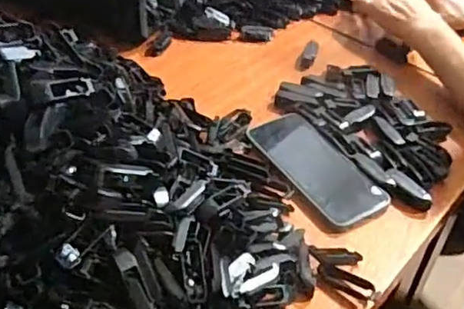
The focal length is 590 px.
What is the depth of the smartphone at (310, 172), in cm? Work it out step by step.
Opposite edges: (261, 124), (368, 221)
Actual size parallel to the image plane ≈ 15.5 cm
Apparent size = √((368 - 261)² + (221 - 124)²) = 144 px
Depth = focal length · actual size / apparent size = 590 · 15.5 / 144 = 63.5 cm
